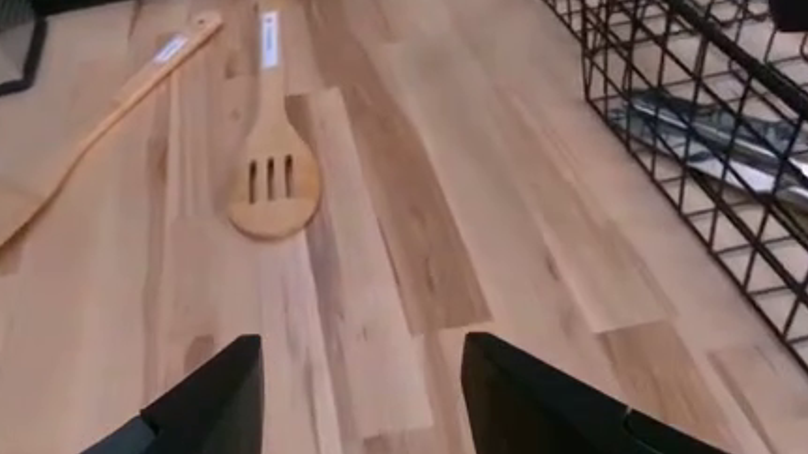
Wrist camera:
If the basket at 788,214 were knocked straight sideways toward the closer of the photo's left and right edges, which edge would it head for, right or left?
Right.

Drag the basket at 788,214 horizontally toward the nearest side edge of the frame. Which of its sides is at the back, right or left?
Left.

